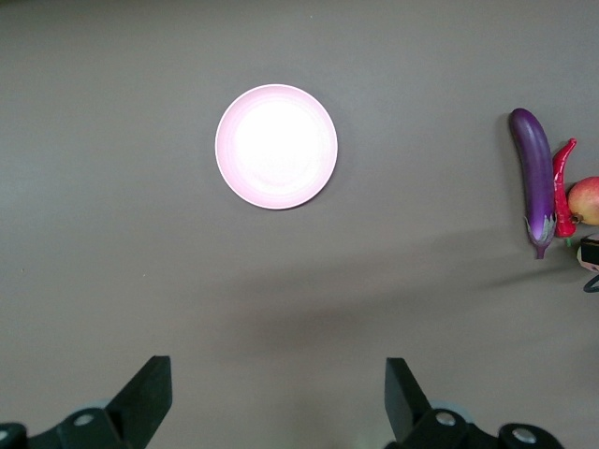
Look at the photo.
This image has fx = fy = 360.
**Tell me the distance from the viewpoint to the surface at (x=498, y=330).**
Somewhere near 63.7 cm.

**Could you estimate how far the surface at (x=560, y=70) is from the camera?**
About 57.7 cm from the camera.

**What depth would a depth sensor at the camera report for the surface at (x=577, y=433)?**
About 65.7 cm from the camera.

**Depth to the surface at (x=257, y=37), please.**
58.5 cm from the camera.

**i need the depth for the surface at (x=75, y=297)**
The camera is 65.4 cm from the surface at (x=75, y=297).

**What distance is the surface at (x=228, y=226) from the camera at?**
That's 62.8 cm.

